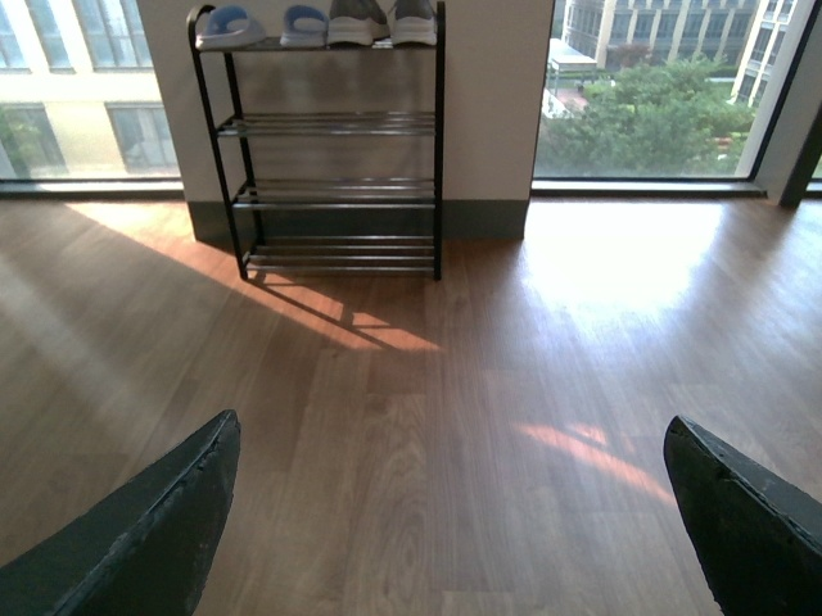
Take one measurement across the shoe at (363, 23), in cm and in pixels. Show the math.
True span ~ 11.9 cm
Edge pixels: (329, 23), (387, 23)
Span in the image = 387 - 329 = 58 px
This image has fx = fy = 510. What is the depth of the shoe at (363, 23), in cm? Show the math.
Depth = focal length * true span / span in the image = 510 * 11.9 / 58 = 104.6 cm
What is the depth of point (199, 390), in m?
0.91
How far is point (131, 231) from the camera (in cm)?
151.3
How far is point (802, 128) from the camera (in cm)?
150.7
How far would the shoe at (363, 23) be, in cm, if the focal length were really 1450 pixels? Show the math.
Depth = focal length * true span / span in the image = 1450 * 11.9 / 58 = 297.5 cm
